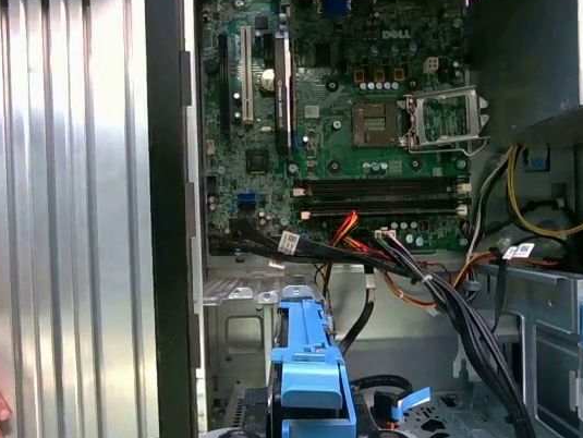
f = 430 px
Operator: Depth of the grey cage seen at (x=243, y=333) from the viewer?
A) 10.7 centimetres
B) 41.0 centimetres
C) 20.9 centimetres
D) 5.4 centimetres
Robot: B
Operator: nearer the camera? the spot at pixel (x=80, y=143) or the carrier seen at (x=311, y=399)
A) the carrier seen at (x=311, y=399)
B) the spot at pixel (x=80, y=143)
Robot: A
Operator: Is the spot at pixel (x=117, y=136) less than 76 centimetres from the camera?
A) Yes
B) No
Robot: A
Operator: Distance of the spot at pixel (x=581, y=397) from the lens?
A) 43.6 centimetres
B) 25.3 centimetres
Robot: B
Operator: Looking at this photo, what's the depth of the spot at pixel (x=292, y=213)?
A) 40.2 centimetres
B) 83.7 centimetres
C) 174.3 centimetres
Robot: A
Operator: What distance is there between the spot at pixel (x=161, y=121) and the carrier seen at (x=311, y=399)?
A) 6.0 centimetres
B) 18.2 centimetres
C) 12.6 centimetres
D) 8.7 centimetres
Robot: B
